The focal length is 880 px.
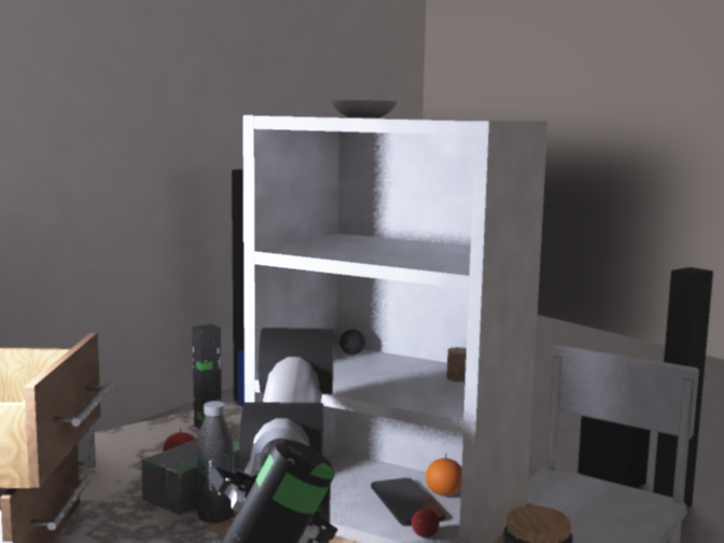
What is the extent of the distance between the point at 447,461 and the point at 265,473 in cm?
65.0

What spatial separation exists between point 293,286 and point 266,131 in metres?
0.253

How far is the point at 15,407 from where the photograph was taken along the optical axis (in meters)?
1.061

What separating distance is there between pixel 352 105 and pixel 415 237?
263mm

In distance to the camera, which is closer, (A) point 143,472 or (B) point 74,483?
(B) point 74,483

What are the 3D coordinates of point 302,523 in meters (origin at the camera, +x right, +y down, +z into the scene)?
(-0.053, 0.224, 0.782)

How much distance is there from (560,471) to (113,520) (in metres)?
1.685

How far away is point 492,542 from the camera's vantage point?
49.99 inches

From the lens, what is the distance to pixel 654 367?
8.093 feet

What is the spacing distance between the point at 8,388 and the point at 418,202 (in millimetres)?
690

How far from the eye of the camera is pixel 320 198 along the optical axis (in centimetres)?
143.5

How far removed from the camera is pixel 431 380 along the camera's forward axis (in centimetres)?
133.5

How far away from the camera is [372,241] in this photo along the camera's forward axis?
4.618 feet

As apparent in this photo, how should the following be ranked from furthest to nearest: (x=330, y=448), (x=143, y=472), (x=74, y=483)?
(x=330, y=448), (x=143, y=472), (x=74, y=483)

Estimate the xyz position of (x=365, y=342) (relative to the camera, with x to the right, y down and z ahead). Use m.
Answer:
(0.006, 0.121, 1.503)

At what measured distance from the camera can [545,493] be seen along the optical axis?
2515 millimetres

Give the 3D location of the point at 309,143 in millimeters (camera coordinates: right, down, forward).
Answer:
(-83, -202, 1390)

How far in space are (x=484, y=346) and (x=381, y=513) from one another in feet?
1.130

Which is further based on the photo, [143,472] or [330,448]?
[330,448]

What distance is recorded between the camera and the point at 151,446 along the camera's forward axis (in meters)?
1.621

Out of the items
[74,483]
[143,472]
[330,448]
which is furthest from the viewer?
[330,448]

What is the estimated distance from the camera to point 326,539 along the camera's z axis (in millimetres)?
845
